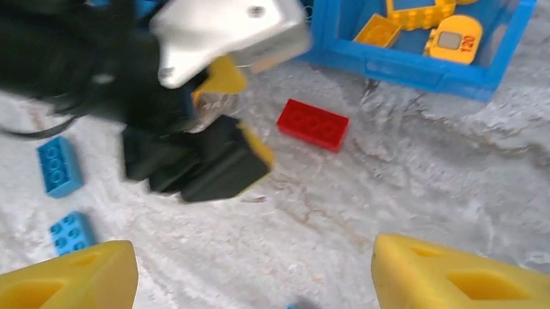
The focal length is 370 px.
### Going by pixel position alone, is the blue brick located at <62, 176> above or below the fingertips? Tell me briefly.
In the picture, the blue brick located at <62, 176> is above the fingertips.

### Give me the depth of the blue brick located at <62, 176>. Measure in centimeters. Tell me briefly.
39.5 cm or so.

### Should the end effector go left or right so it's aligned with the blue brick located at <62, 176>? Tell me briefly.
Left, judging by the image.

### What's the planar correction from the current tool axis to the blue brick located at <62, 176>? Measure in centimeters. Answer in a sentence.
It's 20.1 cm left and 15.6 cm down in the gripper's frame.

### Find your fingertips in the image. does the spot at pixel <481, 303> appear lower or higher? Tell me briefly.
The spot at pixel <481, 303> is lower in the image.

